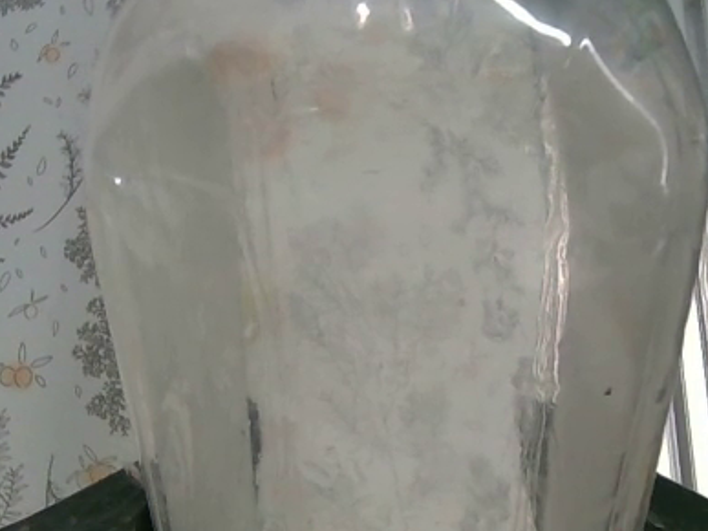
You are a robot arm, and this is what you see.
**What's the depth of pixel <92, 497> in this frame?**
About 9.2 cm.

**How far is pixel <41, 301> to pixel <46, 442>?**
About 6.8 cm.

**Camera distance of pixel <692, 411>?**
About 30.8 cm.

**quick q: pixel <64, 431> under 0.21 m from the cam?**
No.

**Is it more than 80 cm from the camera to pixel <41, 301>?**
No.

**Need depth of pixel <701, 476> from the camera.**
About 30.2 cm.

